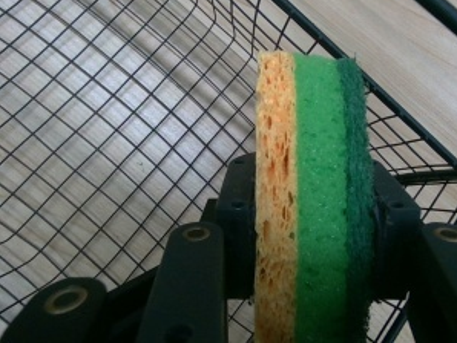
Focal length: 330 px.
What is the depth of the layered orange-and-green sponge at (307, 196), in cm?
7.5
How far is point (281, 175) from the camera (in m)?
0.074
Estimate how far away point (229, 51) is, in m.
0.184
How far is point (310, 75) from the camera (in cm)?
8.1
